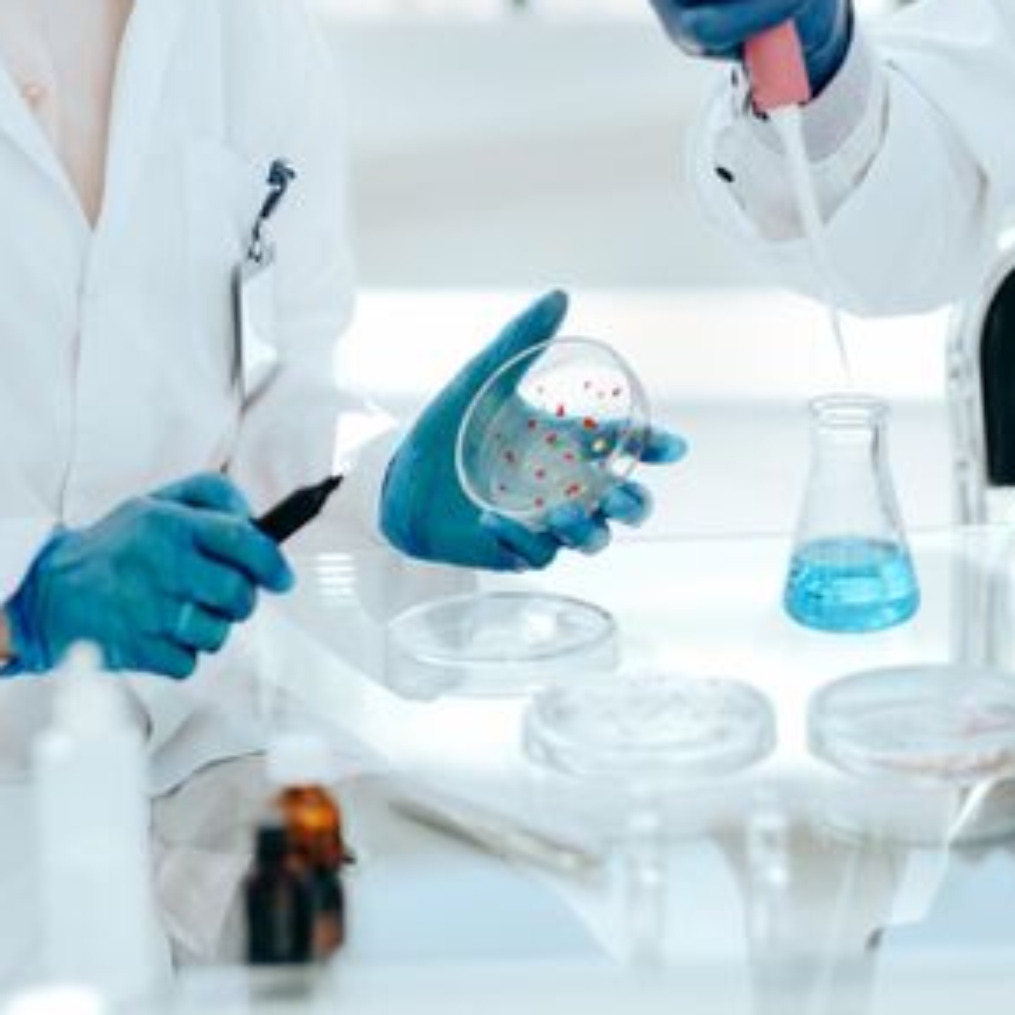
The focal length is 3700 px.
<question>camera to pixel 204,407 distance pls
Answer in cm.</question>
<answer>Roughly 179.1 centimeters from the viewpoint.</answer>
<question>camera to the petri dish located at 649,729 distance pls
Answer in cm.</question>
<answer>Roughly 137.4 centimeters from the viewpoint.</answer>
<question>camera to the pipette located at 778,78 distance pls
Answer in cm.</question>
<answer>Roughly 160.7 centimeters from the viewpoint.</answer>
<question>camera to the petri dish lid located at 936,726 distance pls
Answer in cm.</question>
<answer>Roughly 138.2 centimeters from the viewpoint.</answer>
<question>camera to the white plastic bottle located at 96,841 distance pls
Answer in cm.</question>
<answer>Roughly 118.6 centimeters from the viewpoint.</answer>
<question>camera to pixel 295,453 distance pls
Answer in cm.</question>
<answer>Roughly 182.2 centimeters from the viewpoint.</answer>
